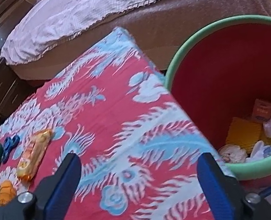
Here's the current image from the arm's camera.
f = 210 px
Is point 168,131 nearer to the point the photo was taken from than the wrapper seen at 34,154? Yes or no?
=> Yes.
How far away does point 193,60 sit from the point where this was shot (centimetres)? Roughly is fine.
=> ~33 centimetres.
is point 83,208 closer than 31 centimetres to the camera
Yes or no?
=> Yes.
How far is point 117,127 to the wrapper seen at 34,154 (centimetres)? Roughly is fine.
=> ~15 centimetres.
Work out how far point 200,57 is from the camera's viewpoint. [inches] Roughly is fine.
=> ~13 inches.
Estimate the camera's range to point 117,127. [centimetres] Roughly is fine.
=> ~27 centimetres.
